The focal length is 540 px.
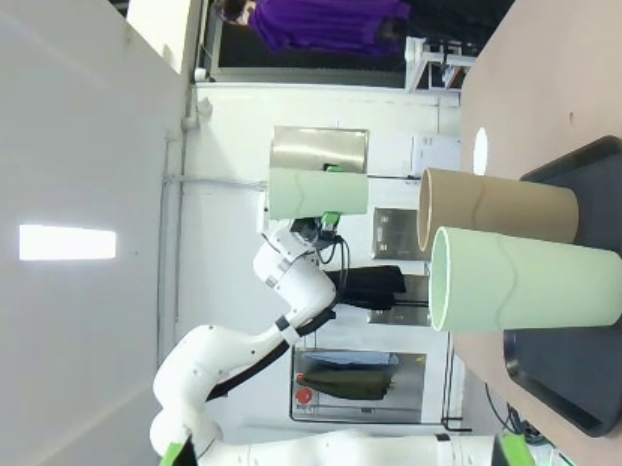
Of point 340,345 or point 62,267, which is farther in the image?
point 340,345

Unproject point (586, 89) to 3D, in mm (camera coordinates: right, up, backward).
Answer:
(275, 153, -490)

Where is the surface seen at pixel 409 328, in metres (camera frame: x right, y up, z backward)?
(0.766, -0.738, -4.115)

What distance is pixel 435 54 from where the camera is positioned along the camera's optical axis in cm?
304.5

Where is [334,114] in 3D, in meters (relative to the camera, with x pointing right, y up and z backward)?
(0.198, 1.019, -4.595)

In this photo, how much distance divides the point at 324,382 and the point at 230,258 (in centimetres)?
133.2

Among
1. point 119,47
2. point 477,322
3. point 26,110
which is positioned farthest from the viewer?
point 119,47

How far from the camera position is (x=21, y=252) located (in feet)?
7.86

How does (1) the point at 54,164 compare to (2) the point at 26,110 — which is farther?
(1) the point at 54,164

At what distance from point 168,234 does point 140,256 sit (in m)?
0.50

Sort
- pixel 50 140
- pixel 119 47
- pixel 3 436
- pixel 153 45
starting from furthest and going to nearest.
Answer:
1. pixel 153 45
2. pixel 119 47
3. pixel 50 140
4. pixel 3 436

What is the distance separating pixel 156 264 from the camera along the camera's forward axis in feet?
13.90

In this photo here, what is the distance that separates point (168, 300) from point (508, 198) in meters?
4.12

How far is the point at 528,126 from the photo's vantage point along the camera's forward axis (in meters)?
0.68

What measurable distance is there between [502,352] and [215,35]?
4756 mm

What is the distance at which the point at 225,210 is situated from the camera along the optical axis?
4.57 meters

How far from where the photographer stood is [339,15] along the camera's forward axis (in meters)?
2.32

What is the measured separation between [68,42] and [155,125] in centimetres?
142.5

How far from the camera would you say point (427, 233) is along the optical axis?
536 mm

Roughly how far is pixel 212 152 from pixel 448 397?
286.9 centimetres

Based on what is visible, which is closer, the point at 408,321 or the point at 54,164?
the point at 54,164

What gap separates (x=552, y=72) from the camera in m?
0.59

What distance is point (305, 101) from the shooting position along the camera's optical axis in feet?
15.28
